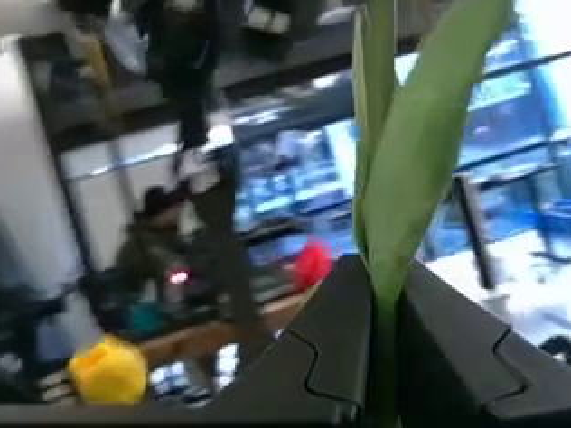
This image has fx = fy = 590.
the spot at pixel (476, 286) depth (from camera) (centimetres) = 384
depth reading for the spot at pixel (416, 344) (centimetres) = 8
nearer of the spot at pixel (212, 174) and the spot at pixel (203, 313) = spot at pixel (212, 174)
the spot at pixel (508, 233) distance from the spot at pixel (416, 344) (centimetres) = 427
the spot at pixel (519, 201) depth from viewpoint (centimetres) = 400
